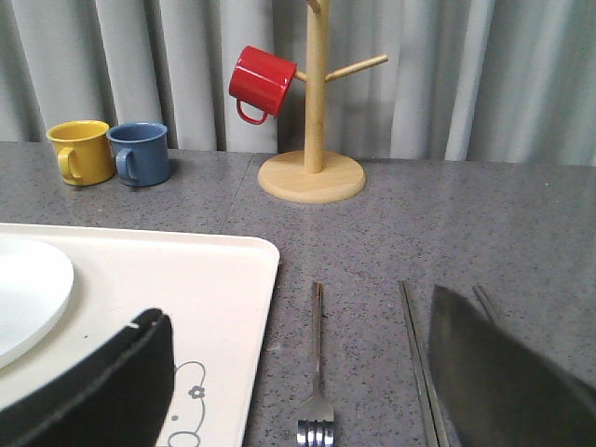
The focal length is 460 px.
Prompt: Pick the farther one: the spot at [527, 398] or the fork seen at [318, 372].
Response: The fork seen at [318, 372]

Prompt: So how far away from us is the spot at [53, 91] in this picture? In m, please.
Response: 0.706 metres

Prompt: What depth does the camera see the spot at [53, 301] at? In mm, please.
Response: 411 millimetres

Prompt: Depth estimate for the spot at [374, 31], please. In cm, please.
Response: 63.6 centimetres

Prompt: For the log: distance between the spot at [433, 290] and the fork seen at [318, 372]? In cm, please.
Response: 14.9 centimetres

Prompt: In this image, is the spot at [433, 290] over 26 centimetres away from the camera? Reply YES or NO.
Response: YES

